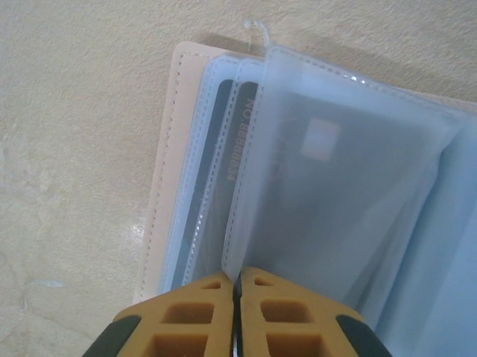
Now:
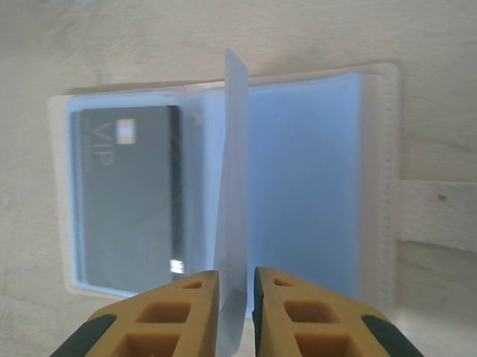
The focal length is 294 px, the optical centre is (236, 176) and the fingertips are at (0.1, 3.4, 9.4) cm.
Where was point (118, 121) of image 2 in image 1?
[312, 120]
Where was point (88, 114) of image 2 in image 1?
[255, 91]
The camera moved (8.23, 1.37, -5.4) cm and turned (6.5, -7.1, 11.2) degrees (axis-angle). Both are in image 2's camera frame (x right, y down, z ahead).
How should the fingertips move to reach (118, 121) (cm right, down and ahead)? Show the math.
Same point in image 1: (312, 120)
Lens distortion: small
With the camera's turn undone = (312, 120) rotated by (-6.5, 7.1, -11.2) degrees = (341, 135)
Shift in x = 341 - 118 = 223 px
Pixels from centre = 341 - 236 = 105 px
Depth = (focal length * move right - pixels from centre * move ahead) / shift = (294 * 8.23 - 105 * (-5.4)) / 223 = (2419.62 - (-567)) / 223 = 2986.62 / 223 = 13.4 cm
Right of the camera = (x - centre x) * depth / focal length = (118 - 236) * 13.4 / 294 = -5.4 cm
Down from the camera = (y - centre y) * depth / focal length = (121 - 176) * 13.4 / 294 = -2.5 cm
Offset = (right, down, depth) - fingertips = (-5.4, -2.5, 13.4) - (0.1, 3.4, 9.4) = (-5.5, -5.9, 4.0) cm
Is that point where the fingertips would close? no
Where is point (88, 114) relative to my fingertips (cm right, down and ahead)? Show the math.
Same point in image 1: (255, 91)
Lens distortion: small
With the camera's turn undone = (255, 91) rotated by (-6.5, 7.1, -11.2) degrees = (277, 120)
Shift in x = 277 - 88 = 189 px
Pixels from centre = 277 - 236 = 41 px
Depth = (focal length * move right - pixels from centre * move ahead) / shift = (294 * 8.23 - 41 * (-5.4)) / 189 = (2419.62 - (-221.4)) / 189 = 2641.02 / 189 = 14.0 cm
Right of the camera = (x - centre x) * depth / focal length = (88 - 236) * 14.0 / 294 = -7.0 cm
Down from the camera = (y - centre y) * depth / focal length = (114 - 176) * 14.0 / 294 = -3.0 cm
Offset = (right, down, depth) - fingertips = (-7.0, -3.0, 14.0) - (0.1, 3.4, 9.4) = (-7.1, -6.4, 4.6) cm
Is that point where the fingertips would close? no
